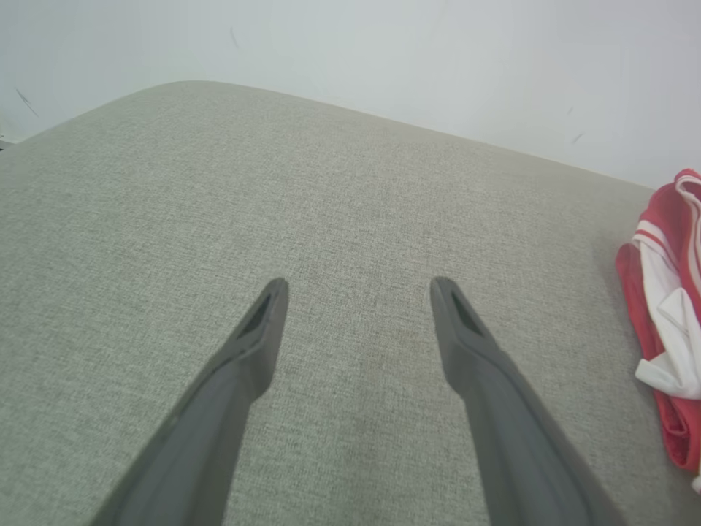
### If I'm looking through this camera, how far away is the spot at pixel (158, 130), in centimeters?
31.5 cm

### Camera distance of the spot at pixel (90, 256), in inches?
7.7 in

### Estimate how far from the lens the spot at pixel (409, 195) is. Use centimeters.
27.9 cm

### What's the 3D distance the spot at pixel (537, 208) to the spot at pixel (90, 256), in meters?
0.324 m

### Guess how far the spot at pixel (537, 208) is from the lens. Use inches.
11.8 in

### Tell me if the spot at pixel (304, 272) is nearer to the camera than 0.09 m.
no

